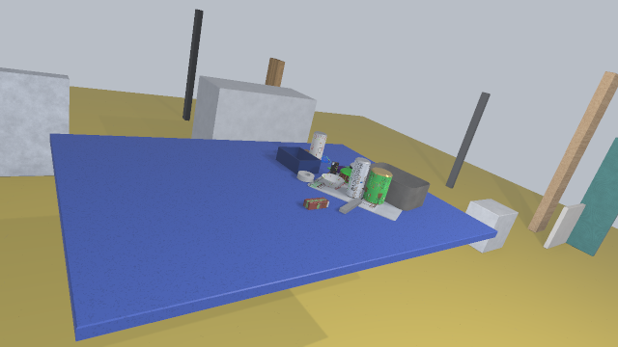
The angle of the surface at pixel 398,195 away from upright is 0 deg.
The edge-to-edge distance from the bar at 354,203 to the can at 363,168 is 0.4 inches.
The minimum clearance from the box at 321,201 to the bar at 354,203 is 1.4 inches.
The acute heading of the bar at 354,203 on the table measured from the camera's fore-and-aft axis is 26 deg.
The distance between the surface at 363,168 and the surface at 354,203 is 4.8 inches.
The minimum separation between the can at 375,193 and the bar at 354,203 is 1.1 inches.
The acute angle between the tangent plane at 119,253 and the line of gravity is 90 deg.
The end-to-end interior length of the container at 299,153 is 5.5 inches.
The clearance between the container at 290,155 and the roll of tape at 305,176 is 0.5 inches.
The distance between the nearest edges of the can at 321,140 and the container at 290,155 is 0.7 inches.
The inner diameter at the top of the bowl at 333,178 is 3.2 inches.
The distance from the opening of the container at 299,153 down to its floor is 2.0 inches.
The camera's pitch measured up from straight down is 70 deg.
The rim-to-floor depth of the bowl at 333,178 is 1.1 inches.
